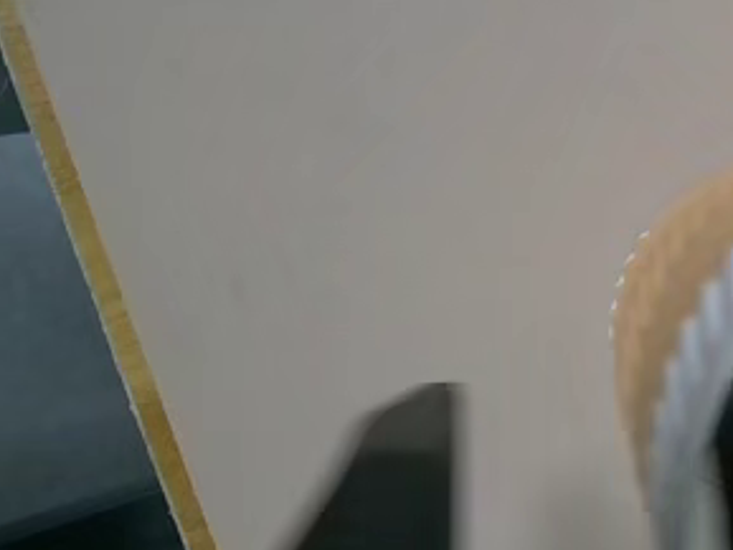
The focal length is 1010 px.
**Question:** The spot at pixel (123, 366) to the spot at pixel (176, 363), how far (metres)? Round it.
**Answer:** 0.01 m.

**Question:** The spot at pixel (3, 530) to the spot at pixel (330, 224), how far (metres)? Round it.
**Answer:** 0.82 m.

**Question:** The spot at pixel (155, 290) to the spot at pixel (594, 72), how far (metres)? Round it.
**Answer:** 0.08 m.

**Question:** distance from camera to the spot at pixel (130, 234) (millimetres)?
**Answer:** 170 mm.

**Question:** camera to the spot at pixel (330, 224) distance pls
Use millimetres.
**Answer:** 169 mm.

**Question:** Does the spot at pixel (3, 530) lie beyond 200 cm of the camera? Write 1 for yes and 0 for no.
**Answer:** 0

